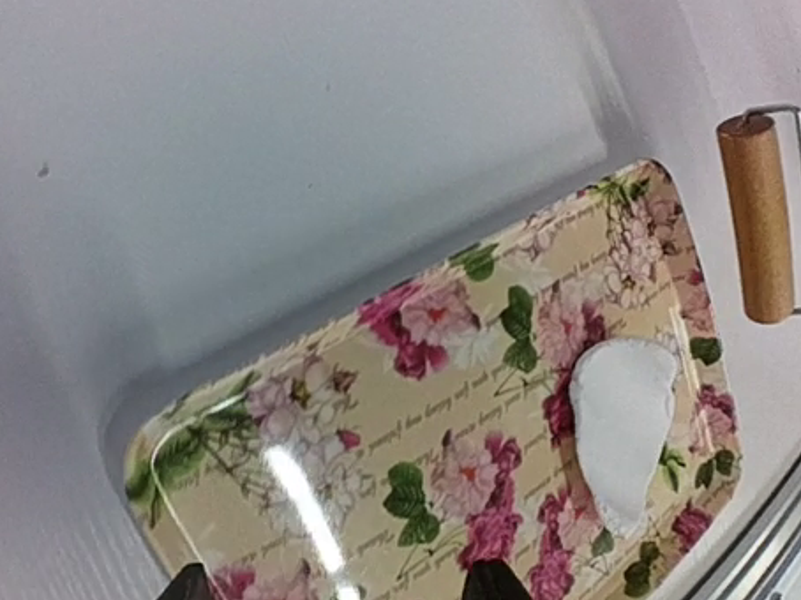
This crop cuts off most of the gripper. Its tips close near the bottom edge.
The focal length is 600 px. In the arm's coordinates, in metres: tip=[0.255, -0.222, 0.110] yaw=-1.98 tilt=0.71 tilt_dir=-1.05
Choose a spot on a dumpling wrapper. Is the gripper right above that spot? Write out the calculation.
Dumpling wrapper: pixel (620, 392)
Going straight down, the gripper lands at: (198, 470)
Error right in the picture ≈ 0.193 m
Error up in the picture ≈ 0.018 m
Picture right, in the arm's axes = (cos(yaw), sin(yaw)) = (cos(-1.98), sin(-1.98)) = (-0.398, -0.917)
Picture up, in the arm's axes = (-sin(yaw), cos(yaw)) = (0.917, -0.398)
Move = error right × picture right + error up × picture up = 0.193 × (-0.398, -0.917) + 0.018 × (0.917, -0.398) = (-0.060, -0.184) m
Target = tip + move = (0.255, -0.222) + (-0.060, -0.184) = (0.195, -0.406) m
Length of the move = √((-0.060)² + (-0.184)²) = 0.194 m
Lined up (within 0.02 m)? 0.194 ≥ 0.02, so no
